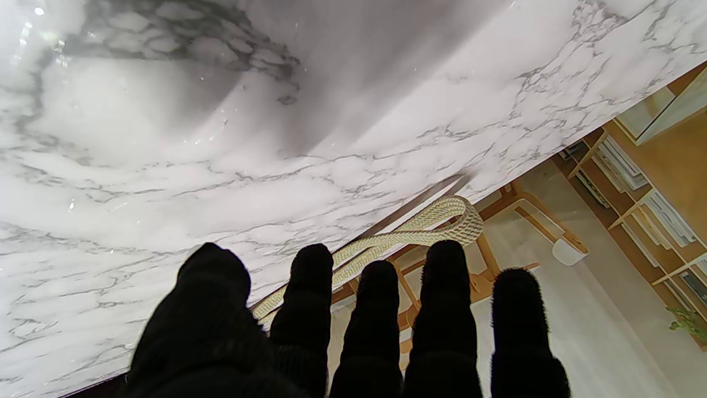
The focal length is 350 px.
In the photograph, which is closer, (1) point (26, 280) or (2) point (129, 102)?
(2) point (129, 102)

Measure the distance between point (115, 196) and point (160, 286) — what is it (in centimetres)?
12.6

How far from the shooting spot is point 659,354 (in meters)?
0.513

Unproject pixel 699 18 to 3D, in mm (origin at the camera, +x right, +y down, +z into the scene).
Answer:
(260, -135, 253)

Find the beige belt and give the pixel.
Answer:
(409,231)

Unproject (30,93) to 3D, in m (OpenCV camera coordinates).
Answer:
(-0.086, -0.028, 0.094)

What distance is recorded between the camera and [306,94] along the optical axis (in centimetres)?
14.3

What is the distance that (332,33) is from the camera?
0.122m

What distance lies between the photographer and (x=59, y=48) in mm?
89

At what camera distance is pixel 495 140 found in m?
0.293

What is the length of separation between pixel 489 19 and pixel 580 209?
59.5cm

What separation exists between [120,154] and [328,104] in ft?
0.268

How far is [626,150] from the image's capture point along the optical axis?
2.020 ft

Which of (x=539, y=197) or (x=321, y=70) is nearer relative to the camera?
(x=321, y=70)

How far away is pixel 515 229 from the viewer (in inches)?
25.59

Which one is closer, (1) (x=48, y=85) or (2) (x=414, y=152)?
(1) (x=48, y=85)

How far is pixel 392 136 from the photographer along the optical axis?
0.674 feet
